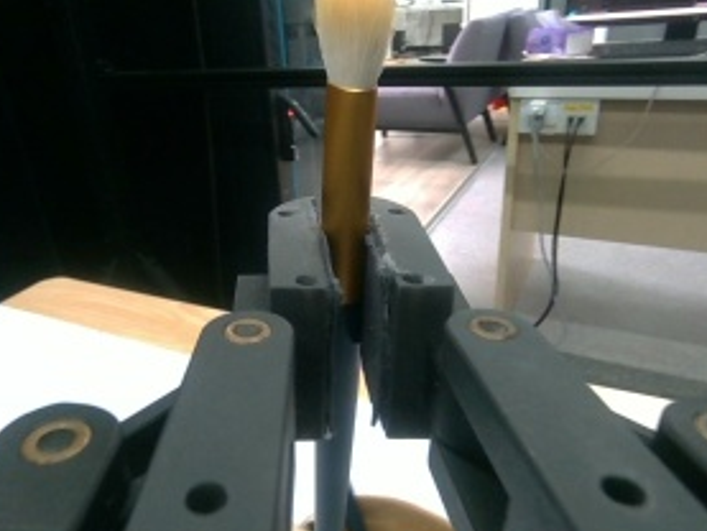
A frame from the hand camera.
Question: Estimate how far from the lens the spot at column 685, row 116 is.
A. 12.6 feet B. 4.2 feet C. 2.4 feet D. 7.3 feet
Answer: B

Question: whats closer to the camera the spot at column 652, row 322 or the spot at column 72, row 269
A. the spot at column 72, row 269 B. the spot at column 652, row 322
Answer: A

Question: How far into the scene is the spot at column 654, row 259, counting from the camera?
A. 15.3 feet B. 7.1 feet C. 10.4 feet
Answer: B

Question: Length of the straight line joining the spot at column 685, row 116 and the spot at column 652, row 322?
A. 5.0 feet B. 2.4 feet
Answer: B

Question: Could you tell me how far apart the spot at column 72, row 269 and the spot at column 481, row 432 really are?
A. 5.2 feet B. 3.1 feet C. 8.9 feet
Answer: A

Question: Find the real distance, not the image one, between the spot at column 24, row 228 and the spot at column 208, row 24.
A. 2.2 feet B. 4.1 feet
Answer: A

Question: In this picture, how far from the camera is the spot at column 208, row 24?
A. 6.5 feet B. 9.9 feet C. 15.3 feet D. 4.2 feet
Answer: D

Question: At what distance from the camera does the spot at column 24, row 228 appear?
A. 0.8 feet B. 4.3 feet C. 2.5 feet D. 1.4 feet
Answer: B

